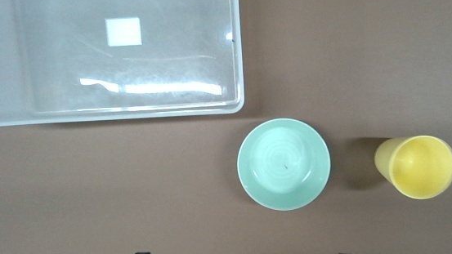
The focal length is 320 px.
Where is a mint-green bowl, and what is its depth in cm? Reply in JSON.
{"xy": [284, 158], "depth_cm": 44.7}
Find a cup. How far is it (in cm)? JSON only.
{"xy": [418, 163], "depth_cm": 42.7}
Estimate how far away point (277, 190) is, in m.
0.448
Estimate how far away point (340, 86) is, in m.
0.436
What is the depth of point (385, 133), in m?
0.444
